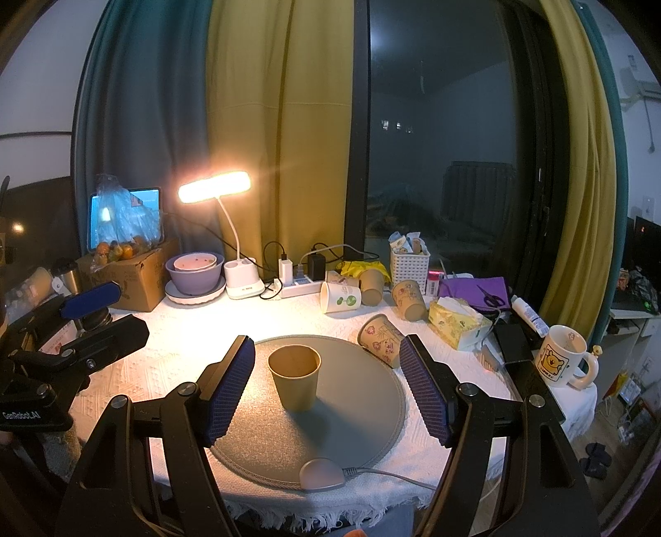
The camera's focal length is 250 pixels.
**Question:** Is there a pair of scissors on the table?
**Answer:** Yes, there is.

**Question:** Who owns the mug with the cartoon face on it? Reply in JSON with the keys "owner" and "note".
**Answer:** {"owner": null, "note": "The photo can't show who owns the mug."}

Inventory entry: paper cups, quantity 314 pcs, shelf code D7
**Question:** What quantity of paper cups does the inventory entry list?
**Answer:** 314 pcs

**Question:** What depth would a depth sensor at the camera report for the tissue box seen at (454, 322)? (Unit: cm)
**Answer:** 44.4 centimeters

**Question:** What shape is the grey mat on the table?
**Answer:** Round

